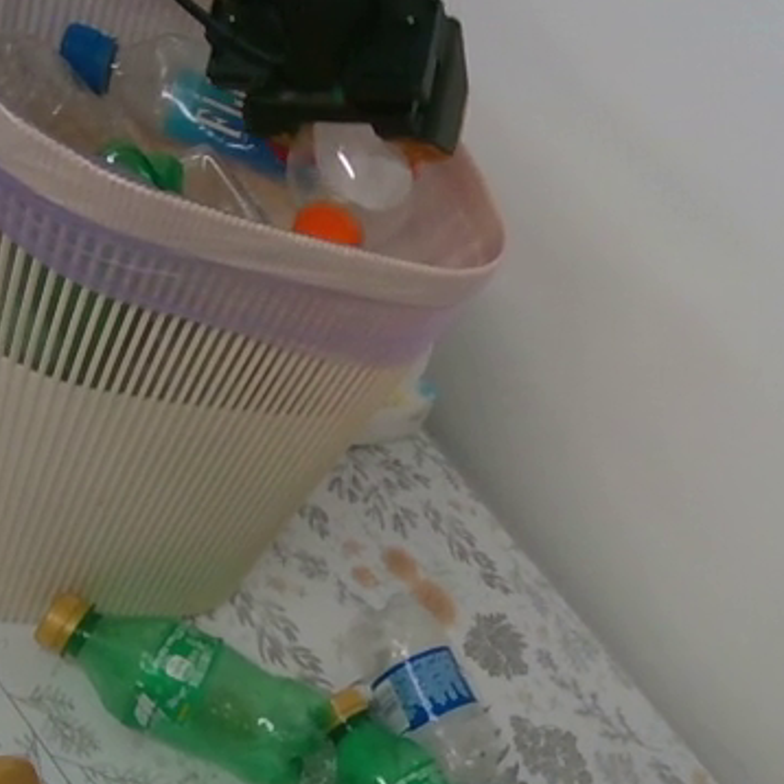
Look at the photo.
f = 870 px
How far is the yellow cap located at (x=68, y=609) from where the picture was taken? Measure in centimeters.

45.2 centimeters

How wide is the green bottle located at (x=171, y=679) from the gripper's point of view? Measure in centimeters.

5.8 centimeters

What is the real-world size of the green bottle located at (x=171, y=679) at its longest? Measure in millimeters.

158 millimeters

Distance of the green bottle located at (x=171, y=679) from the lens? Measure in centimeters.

44.4 centimeters

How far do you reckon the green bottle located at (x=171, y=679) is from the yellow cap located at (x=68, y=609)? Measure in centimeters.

6.8 centimeters

